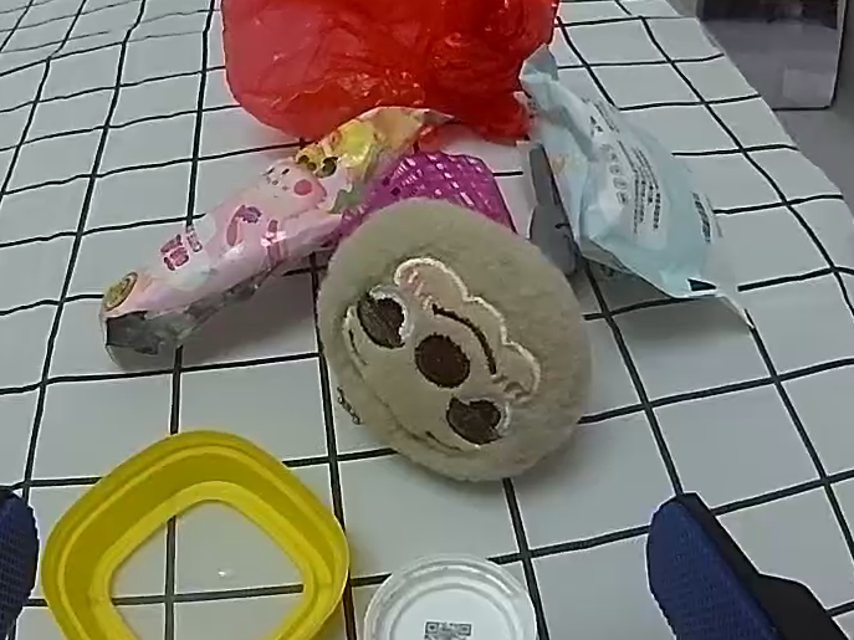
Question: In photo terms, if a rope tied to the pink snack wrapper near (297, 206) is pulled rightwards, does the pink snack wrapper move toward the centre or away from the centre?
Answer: toward the centre

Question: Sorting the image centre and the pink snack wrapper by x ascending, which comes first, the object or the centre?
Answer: the object

